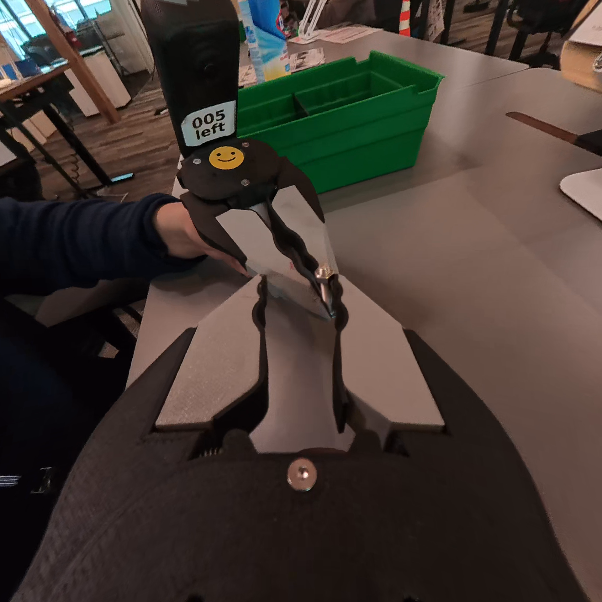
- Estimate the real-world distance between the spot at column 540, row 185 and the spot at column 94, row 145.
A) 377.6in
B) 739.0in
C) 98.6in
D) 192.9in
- D
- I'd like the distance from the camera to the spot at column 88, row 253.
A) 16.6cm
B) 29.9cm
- B
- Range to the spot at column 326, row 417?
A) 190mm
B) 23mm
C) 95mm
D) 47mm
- A
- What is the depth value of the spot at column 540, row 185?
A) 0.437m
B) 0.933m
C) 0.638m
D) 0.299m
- D
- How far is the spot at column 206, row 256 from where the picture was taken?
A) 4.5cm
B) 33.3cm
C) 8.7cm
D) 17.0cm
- B
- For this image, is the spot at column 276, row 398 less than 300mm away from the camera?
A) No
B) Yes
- B
